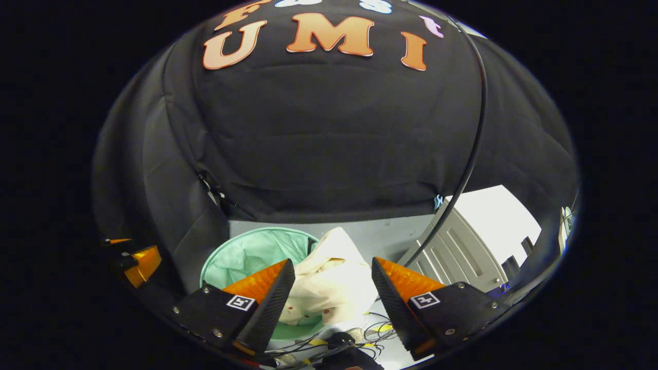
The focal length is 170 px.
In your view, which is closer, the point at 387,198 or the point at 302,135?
the point at 302,135

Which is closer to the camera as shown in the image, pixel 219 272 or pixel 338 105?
pixel 219 272

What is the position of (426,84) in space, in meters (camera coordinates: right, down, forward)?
(0.475, -0.583, 0.545)

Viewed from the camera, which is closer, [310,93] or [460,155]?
[310,93]

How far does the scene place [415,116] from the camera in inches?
26.11

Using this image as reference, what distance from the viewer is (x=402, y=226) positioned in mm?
1062

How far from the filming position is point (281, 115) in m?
0.61

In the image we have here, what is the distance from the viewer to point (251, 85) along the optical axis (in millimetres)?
491

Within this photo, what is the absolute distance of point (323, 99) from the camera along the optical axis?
0.59 meters

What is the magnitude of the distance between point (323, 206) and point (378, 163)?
0.44 metres

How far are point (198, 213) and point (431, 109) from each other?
1333 mm

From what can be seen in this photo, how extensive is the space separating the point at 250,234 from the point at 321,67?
726mm

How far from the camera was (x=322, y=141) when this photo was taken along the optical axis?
720 millimetres

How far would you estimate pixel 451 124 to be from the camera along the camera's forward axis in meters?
0.69

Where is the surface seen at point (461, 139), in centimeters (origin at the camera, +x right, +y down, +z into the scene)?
(83.0, -35.8, 75.1)

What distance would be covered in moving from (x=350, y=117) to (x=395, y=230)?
85.6cm

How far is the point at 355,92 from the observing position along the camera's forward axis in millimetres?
575
